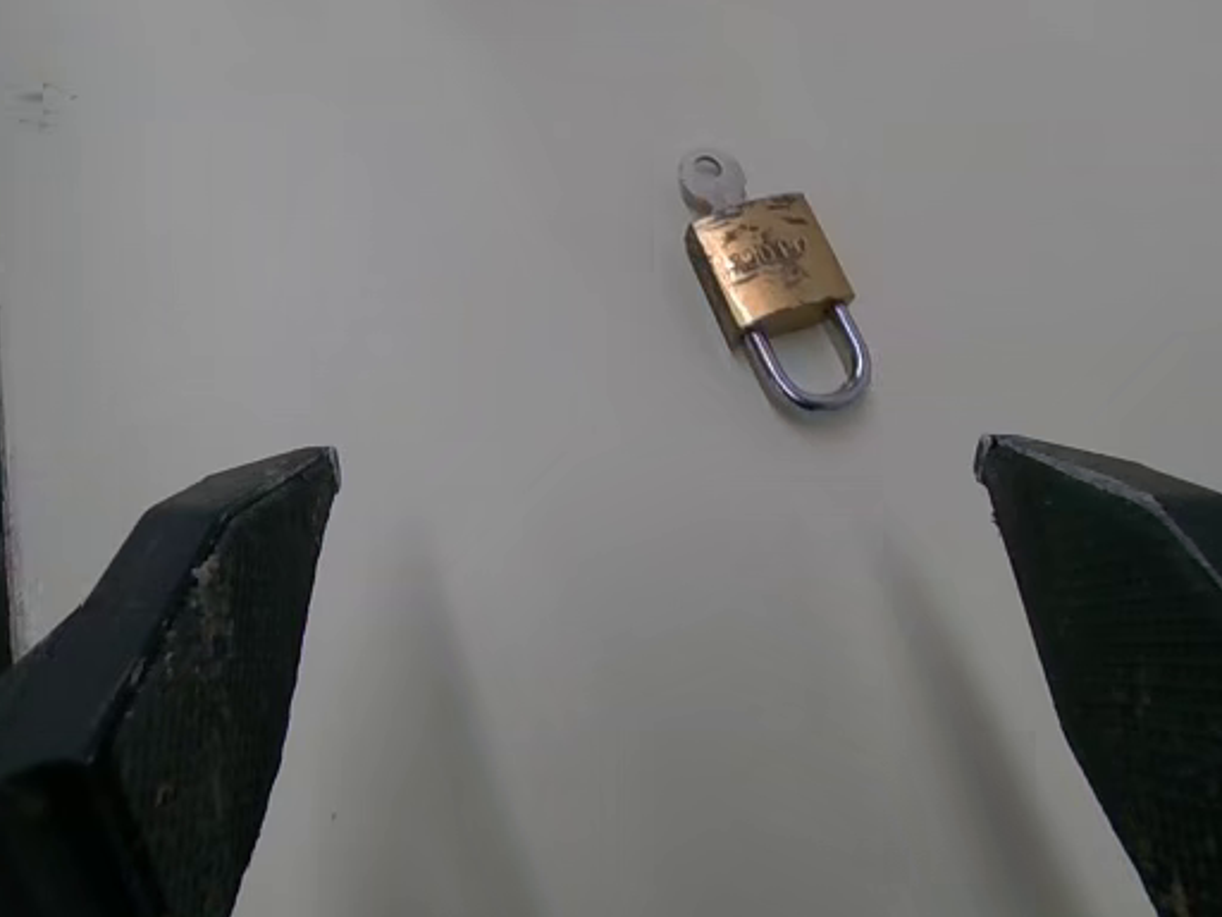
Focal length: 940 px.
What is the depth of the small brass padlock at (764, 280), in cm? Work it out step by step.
Real size ≈ 2.4 cm
Opposite edges: (712, 307), (832, 247)
Size in the image = sqrt((832 - 712)^2 + (307 - 247)^2) = 134 px
Depth = focal length * real size / size in the image = 940 * 2.4 / 134 = 16.8 cm
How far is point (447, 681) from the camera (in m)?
0.136
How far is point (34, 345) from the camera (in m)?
0.162
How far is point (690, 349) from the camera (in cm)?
16.9
